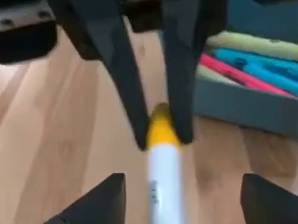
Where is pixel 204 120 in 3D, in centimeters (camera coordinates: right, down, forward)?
(5.1, 0.8, 29.8)

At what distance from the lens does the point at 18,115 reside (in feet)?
1.048

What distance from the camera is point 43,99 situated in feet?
1.104

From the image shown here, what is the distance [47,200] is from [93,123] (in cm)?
8.5

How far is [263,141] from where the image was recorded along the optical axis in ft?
0.902

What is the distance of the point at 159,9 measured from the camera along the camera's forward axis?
0.566ft

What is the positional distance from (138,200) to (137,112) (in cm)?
12.5

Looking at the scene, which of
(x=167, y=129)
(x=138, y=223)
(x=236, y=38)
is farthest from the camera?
(x=236, y=38)

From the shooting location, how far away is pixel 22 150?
28.4 centimetres

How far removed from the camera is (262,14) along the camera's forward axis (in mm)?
337

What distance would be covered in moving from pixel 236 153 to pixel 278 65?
108 millimetres

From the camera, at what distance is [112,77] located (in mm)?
137

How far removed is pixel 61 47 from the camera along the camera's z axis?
413 mm

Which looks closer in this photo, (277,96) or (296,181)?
(296,181)

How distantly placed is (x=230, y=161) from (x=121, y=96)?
15.5cm

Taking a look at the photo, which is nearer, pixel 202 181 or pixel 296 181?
pixel 296 181

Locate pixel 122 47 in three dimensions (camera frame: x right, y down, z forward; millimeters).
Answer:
(-11, -27, 138)
